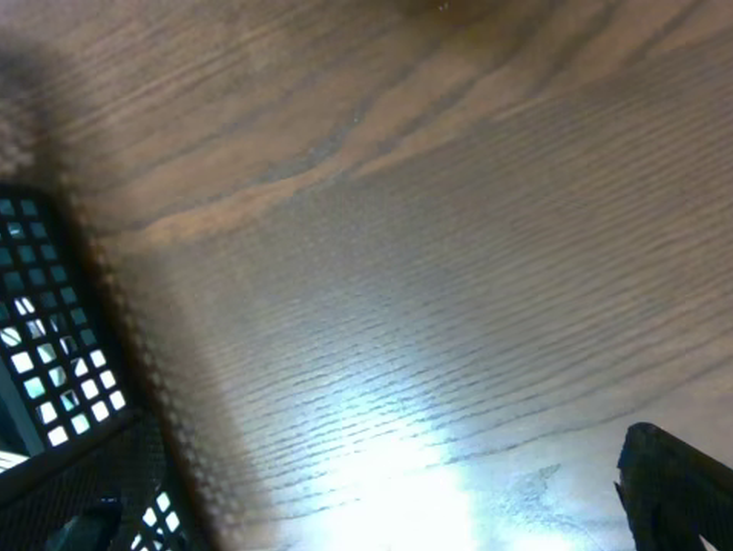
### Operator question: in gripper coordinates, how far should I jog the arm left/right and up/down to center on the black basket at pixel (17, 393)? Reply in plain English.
Go 15.2 cm left and 5.8 cm down.

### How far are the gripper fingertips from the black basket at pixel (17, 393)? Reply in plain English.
18.6 cm, roughly.

